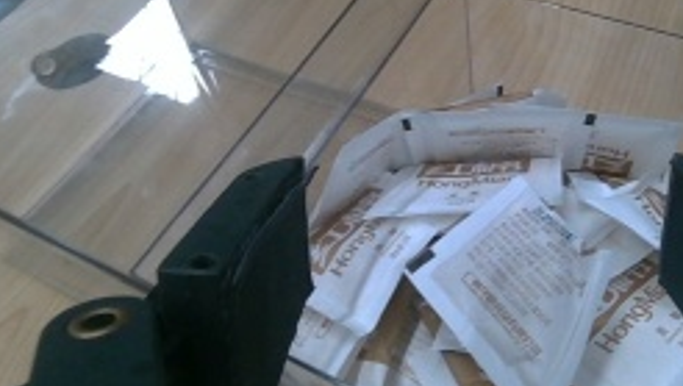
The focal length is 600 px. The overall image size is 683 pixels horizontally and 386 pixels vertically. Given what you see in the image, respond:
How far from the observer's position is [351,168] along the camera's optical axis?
0.216 meters

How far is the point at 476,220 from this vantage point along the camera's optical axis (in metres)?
0.192

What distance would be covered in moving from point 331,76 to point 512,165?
0.249ft

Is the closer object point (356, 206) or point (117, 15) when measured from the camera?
point (356, 206)

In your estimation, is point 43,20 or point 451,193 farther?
point 43,20

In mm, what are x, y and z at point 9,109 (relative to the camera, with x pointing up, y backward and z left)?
(39, -298, 152)

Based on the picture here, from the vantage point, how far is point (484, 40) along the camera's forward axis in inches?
9.05

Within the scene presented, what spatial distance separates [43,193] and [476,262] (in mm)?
244

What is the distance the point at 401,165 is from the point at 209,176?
112 mm

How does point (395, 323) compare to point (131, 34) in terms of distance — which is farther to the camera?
point (131, 34)

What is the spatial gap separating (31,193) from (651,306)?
0.983 ft

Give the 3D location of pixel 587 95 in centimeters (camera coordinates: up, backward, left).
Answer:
(3.8, -22.3, -9.6)

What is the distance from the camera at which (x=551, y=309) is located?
0.162m

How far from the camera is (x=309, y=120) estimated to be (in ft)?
0.652

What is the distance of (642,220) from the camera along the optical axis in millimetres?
175

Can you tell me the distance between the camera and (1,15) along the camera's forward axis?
271 millimetres

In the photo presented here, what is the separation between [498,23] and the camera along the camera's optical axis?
0.706 feet

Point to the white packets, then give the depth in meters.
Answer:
(515, 259), 0.176 meters
